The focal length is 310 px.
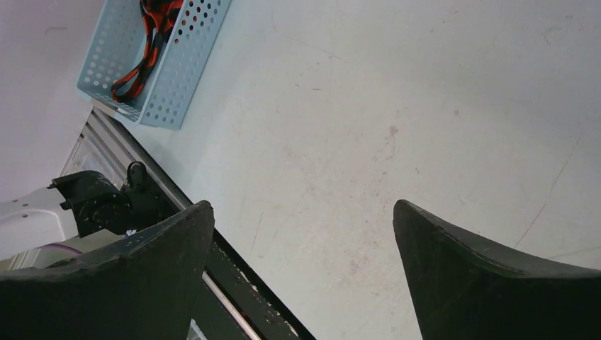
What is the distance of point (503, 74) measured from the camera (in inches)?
12.67

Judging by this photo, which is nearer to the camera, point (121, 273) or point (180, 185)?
point (121, 273)

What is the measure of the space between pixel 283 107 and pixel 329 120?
2.98 inches

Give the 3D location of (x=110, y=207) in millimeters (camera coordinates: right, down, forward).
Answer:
(-267, 51, 419)

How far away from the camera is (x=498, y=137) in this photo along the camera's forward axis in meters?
0.318

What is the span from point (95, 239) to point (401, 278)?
1.702ft

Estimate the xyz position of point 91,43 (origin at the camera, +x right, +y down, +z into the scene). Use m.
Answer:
(-0.380, -0.227, 0.540)

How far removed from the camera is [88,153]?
2.132 feet

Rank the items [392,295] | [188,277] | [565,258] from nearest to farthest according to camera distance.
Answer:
[188,277] < [565,258] < [392,295]

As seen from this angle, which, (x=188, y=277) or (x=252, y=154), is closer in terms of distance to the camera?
(x=188, y=277)

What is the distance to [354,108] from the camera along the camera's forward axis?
0.393 meters

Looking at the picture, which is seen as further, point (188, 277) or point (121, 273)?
point (188, 277)

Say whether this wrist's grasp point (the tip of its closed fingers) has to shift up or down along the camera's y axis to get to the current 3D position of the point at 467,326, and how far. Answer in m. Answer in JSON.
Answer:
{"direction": "down", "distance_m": 0.025}

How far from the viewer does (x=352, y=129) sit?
1.284ft

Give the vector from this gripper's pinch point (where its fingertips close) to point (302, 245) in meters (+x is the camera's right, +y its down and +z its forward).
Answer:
(0.000, 0.082, 0.256)

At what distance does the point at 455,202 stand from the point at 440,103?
4.49 inches

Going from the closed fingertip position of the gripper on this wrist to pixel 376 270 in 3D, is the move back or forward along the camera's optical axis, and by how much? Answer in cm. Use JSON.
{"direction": "forward", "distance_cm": 21.0}

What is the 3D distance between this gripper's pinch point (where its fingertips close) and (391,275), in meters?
0.249

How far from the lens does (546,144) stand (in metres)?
0.299

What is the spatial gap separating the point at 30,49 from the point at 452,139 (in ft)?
2.286

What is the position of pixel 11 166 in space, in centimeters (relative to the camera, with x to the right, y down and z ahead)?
(-59.3, -0.7, 61.4)

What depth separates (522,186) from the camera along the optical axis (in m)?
0.304

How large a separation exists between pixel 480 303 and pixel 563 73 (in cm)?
33.5

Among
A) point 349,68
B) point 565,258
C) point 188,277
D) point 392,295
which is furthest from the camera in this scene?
point 349,68

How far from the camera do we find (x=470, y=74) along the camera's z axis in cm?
33.6

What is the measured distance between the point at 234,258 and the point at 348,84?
0.299 meters

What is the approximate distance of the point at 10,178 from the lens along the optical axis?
0.625 m
